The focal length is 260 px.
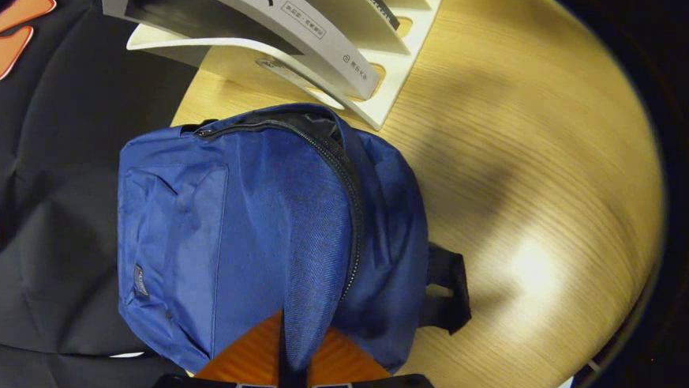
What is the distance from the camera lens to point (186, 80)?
0.413 meters

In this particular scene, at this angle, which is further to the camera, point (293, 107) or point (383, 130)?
point (383, 130)

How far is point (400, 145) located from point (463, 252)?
0.351 feet

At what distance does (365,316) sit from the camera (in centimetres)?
13.8

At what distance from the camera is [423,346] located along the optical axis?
17.1 cm

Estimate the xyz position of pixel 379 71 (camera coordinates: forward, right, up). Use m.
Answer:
(0.215, 0.040, 0.131)

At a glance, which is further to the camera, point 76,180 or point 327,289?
point 76,180

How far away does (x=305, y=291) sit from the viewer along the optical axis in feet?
0.317

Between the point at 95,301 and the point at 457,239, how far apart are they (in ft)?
2.712

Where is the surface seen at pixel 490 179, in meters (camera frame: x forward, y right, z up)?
(0.168, 0.112, 0.014)

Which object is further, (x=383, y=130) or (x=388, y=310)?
(x=383, y=130)

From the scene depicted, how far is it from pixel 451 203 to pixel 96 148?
1.862ft

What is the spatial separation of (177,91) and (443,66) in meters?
0.502

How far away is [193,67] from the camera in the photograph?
40.6 centimetres

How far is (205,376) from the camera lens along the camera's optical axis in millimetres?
58

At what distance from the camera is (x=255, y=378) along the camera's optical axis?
64 mm

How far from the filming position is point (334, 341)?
99 mm
